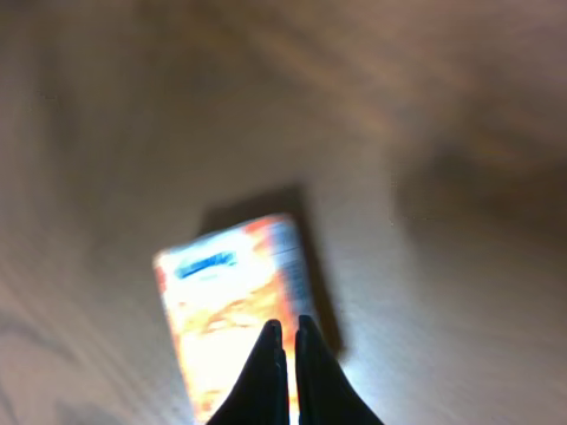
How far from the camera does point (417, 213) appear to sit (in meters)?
0.153

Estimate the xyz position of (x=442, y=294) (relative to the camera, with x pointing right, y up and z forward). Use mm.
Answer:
(62, -32, 151)

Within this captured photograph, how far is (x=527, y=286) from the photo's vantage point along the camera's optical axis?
0.463 feet

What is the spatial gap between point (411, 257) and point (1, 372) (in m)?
0.253

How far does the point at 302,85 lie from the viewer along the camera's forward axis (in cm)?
16.7

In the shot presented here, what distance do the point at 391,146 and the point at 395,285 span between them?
0.056m

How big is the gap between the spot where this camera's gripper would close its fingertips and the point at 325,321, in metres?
0.075

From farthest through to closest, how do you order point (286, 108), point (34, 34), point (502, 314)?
point (34, 34) → point (286, 108) → point (502, 314)

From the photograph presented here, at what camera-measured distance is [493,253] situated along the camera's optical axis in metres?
0.144

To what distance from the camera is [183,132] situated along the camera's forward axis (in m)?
0.187

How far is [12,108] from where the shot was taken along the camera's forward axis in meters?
0.222

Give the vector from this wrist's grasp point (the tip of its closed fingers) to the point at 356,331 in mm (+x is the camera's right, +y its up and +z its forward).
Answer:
(32, -16, 67)

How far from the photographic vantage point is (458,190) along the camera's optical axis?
0.148 meters

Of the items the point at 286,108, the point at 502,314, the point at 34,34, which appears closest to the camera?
the point at 502,314

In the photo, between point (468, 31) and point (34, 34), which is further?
point (34, 34)

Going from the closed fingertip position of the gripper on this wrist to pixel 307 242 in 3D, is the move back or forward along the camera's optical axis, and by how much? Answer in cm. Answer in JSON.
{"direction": "forward", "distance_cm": 7.3}

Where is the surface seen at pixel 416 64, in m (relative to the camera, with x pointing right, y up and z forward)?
(0.053, 0.059, 0.152)

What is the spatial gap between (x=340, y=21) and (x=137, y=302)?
0.167 meters

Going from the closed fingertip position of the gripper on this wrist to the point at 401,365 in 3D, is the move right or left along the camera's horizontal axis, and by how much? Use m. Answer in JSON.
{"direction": "right", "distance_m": 0.049}

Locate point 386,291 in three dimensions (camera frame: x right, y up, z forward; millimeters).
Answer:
(42, -32, 157)

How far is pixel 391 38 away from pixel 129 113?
13.2cm

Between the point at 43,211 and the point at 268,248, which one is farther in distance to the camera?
the point at 43,211

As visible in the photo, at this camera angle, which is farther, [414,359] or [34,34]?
[34,34]

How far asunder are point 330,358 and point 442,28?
5.34 inches

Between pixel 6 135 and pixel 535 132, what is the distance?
0.271m

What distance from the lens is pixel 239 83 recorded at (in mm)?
176

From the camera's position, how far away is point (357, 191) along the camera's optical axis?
16.1 centimetres
